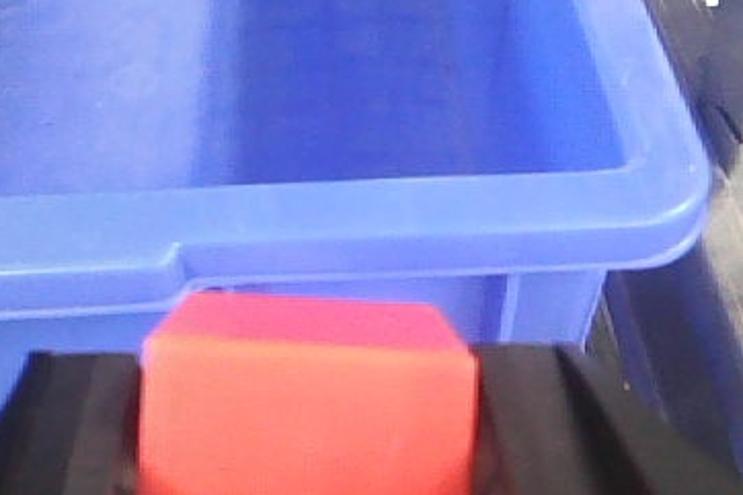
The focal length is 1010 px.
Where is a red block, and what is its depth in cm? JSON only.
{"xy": [308, 424], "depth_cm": 9.7}
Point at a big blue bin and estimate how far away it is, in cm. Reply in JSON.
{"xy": [70, 3], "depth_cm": 55.3}
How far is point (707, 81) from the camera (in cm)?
42.9
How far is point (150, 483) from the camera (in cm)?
9.7
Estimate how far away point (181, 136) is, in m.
0.48
